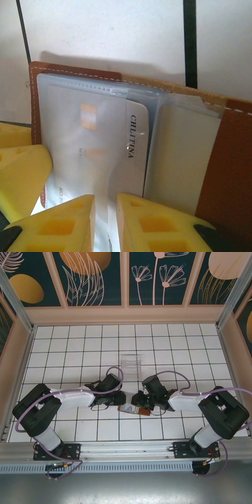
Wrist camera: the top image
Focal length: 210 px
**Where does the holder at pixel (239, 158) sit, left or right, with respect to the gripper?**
I'd say right.

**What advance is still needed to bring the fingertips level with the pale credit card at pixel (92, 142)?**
Estimated 0.5 inches.

